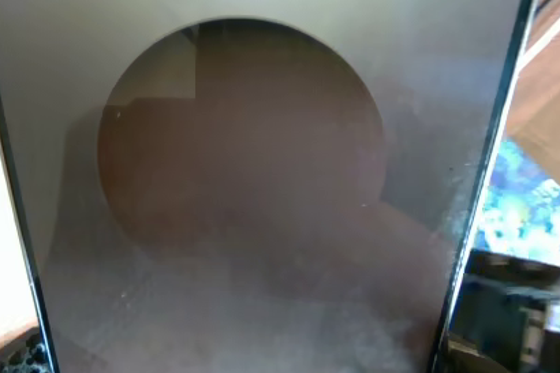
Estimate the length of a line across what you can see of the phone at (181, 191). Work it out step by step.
Real size ≈ 7.5 cm
Endpoints: (11, 191), (481, 191)
Apparent size = 481 − 11 = 470 px
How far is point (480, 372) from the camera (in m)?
0.078
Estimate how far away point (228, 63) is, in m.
0.062
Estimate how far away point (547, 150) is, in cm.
82.8
